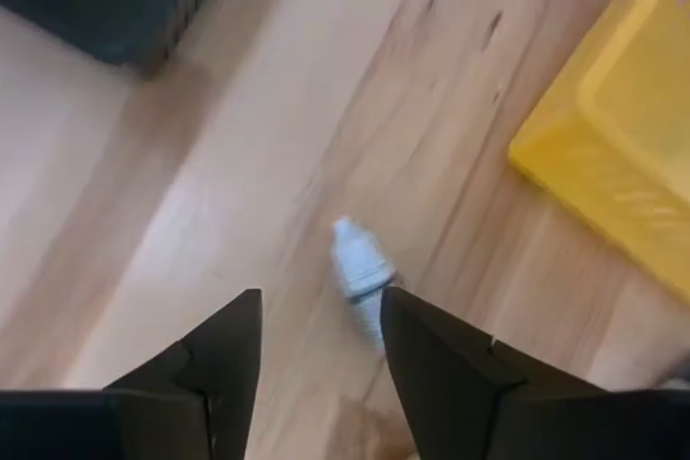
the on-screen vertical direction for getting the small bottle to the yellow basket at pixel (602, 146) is up
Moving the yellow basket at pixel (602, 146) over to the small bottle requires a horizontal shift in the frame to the left.
